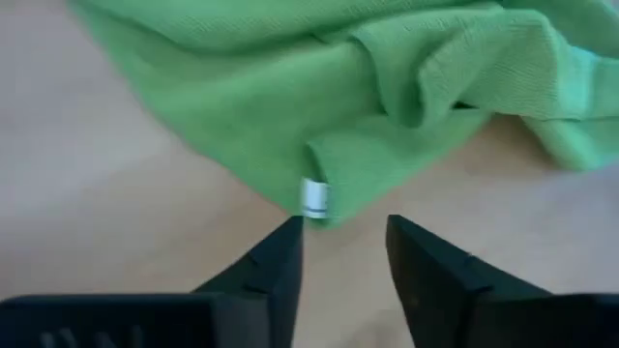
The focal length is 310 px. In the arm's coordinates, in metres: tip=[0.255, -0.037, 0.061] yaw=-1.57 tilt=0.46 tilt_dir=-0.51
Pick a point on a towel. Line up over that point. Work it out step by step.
Towel: at (330, 91)
Where the gripper would land: (301, 216)
Gap right in the picture ≈ 0.011 m
Gap up in the picture ≈ 0.066 m
Picture right, in the arm's axes = (cos(yaw), sin(yaw)) = (cos(-1.57), sin(-1.57)) = (0.001, -1.000)
Picture up, in the arm's axes = (-sin(yaw), cos(yaw)) = (1.000, 0.001)
Move = gap right × picture right + gap up × picture up = 0.011 × (0.001, -1.000) + 0.066 × (1.000, 0.001) = (0.066, -0.011) m
New position = tip + move = (0.255, -0.037) + (0.066, -0.011) = (0.321, -0.048) m
Distance to move = √(0.066² + (-0.011)²) = 0.067 m
Lined up before moving (within 0.02 m)? 0.067 ≥ 0.02, so no
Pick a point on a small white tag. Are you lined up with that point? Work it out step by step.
Small white tag: at (314, 188)
Where the gripper would land: (301, 216)
Gap right in the picture ≈ 0.004 m
Gap up in the picture ≈ 0.015 m
Picture right, in the arm's axes = (cos(yaw), sin(yaw)) = (cos(-1.57), sin(-1.57)) = (0.001, -1.000)
Picture up, in the arm's axes = (-sin(yaw), cos(yaw)) = (1.000, 0.001)
Move = gap right × picture right + gap up × picture up = 0.004 × (0.001, -1.000) + 0.015 × (1.000, 0.001) = (0.015, -0.004) m
New position = tip + move = (0.255, -0.037) + (0.015, -0.004) = (0.270, -0.041) m
Distance to move = √(0.015² + (-0.004)²) = 0.016 m
Lined up (within 0.02 m)? 0.016 < 0.02, so yes
